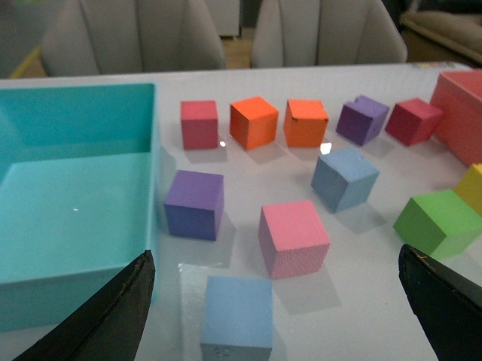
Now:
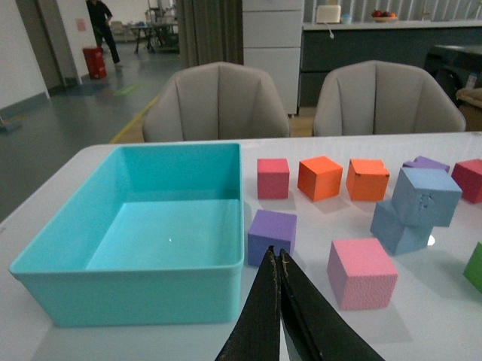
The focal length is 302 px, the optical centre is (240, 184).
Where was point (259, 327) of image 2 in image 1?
on the gripper
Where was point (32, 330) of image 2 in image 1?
out of view
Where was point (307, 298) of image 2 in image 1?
on the gripper
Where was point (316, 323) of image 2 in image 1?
on the gripper
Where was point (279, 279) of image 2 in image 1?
on the gripper
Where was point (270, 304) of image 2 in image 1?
on the gripper
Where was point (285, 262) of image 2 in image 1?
on the gripper
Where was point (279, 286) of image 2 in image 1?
on the gripper
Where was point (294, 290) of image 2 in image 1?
on the gripper
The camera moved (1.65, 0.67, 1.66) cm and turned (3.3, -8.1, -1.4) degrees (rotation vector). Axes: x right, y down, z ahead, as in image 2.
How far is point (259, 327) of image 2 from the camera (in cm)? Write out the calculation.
In image 1: it moves with the camera, so can't triangulate
Estimated depth: about 6.6 cm
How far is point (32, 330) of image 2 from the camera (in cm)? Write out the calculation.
In image 1: out of view, so can't triangulate
Estimated depth: about 34.8 cm
